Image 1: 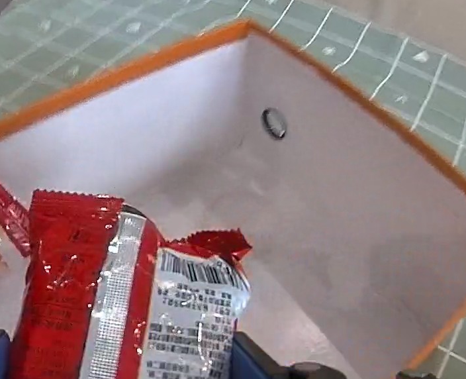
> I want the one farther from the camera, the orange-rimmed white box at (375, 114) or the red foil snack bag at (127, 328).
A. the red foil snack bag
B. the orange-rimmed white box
B
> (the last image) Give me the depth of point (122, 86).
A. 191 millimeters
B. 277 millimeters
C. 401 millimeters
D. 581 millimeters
B
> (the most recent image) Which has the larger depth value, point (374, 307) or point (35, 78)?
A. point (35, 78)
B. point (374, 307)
A
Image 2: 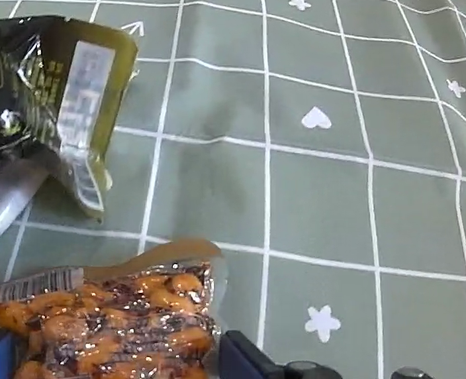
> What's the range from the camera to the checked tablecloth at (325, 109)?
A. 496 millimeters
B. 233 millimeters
B
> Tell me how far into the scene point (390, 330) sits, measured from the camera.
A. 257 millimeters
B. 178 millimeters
B
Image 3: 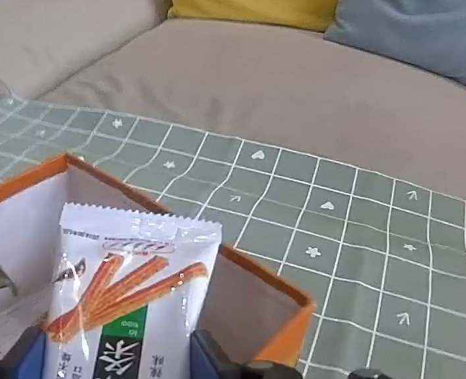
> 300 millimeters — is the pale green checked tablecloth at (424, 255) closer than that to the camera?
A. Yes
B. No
B
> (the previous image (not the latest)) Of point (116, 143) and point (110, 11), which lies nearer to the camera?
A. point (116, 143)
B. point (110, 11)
A
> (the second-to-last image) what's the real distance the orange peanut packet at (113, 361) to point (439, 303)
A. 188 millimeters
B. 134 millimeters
B
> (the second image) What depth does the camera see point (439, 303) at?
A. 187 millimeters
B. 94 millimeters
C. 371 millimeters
A
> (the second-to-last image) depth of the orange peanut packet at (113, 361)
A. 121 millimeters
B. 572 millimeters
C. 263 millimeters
A
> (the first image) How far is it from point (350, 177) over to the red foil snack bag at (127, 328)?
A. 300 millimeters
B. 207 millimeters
B
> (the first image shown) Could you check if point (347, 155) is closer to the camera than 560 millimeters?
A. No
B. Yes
B
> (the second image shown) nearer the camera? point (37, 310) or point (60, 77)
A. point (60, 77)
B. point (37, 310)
B
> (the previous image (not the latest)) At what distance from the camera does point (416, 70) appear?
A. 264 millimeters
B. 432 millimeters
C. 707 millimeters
A
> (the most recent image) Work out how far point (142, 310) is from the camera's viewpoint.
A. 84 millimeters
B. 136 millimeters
B
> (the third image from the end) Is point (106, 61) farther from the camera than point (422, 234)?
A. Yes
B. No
A
